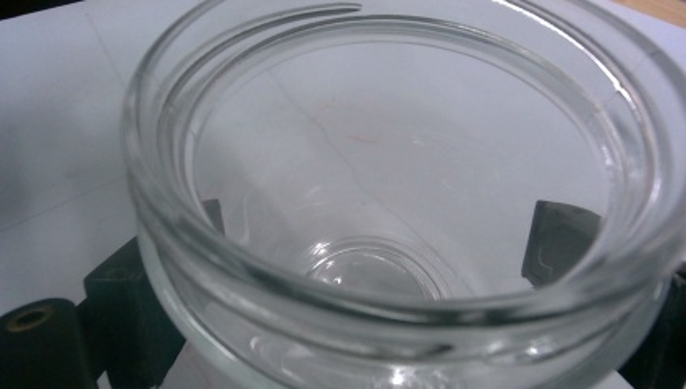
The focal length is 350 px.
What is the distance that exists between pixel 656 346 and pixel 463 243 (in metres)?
0.121

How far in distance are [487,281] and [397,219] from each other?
0.180 feet

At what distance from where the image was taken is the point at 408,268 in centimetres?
17.7

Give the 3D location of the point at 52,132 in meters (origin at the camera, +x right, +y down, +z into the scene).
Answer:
(-0.194, -0.041, 0.234)

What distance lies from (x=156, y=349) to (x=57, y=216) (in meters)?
0.180

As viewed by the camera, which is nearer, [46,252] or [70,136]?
[46,252]

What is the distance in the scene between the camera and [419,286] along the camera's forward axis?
0.563ft

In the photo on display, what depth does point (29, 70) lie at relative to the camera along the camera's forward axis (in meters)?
0.273

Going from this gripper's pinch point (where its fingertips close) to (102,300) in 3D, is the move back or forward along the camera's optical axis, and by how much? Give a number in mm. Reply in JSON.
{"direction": "back", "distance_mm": 53}

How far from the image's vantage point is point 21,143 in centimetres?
22.8

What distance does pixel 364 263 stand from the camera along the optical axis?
0.584 feet

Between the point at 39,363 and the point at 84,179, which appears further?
the point at 84,179

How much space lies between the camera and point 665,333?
0.208ft

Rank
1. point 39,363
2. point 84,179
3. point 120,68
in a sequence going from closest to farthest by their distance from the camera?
point 39,363 < point 84,179 < point 120,68

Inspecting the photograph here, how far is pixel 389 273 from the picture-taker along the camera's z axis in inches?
6.89

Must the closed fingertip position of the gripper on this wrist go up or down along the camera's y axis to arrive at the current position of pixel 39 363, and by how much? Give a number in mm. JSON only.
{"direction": "down", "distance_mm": 17}

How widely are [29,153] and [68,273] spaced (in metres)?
0.104

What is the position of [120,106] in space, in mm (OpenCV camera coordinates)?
(-157, -62, 247)

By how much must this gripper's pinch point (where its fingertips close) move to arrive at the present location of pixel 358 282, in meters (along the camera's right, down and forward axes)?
(-0.001, 0.037, 0.059)

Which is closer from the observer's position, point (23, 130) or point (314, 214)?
point (314, 214)

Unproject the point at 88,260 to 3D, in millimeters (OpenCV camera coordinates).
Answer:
(-128, 33, 176)

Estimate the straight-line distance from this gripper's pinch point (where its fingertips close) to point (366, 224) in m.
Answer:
0.080

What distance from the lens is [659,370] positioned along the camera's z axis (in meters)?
0.063

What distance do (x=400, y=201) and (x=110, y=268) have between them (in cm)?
15.5

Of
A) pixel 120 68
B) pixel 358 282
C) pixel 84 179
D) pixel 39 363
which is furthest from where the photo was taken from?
pixel 120 68

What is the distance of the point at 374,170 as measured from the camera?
206 mm
